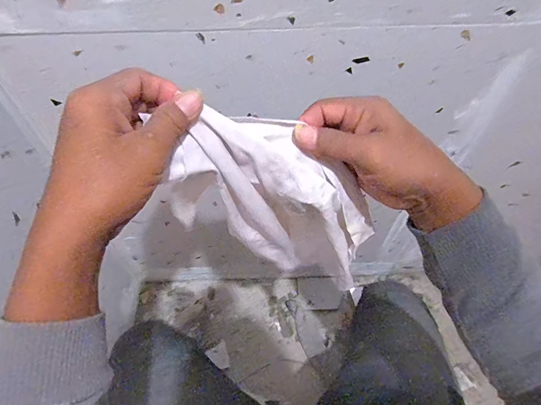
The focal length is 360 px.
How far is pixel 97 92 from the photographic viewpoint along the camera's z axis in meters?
0.211

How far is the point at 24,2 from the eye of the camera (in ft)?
1.096

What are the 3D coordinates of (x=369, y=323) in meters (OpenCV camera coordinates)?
(0.174, 0.213, 0.642)

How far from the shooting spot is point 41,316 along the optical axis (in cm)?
19.0

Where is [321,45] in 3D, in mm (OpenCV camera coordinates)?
(54, -170, 385)

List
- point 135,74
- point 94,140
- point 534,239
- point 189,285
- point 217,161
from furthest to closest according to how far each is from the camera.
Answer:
1. point 189,285
2. point 534,239
3. point 217,161
4. point 135,74
5. point 94,140

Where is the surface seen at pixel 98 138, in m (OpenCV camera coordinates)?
(-0.100, -0.038, 0.207)

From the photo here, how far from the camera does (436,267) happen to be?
0.313m

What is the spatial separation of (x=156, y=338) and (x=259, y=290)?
1.048 ft

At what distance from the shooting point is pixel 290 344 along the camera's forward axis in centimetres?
79.2

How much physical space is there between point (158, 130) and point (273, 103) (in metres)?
0.244

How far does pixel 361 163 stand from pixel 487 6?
0.238 meters

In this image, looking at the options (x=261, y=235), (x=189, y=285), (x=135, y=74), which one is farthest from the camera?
(x=189, y=285)

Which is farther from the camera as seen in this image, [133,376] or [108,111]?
[133,376]

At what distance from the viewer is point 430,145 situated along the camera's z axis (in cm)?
27.4

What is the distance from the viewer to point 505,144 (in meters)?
0.563

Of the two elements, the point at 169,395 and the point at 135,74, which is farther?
the point at 169,395

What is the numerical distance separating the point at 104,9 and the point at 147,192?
0.764 feet

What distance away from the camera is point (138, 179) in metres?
0.216

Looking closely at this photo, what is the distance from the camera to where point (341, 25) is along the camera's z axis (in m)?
0.366

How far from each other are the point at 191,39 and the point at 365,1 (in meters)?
0.179

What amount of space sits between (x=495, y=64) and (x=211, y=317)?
695 mm

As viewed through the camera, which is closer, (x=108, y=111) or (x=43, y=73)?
(x=108, y=111)
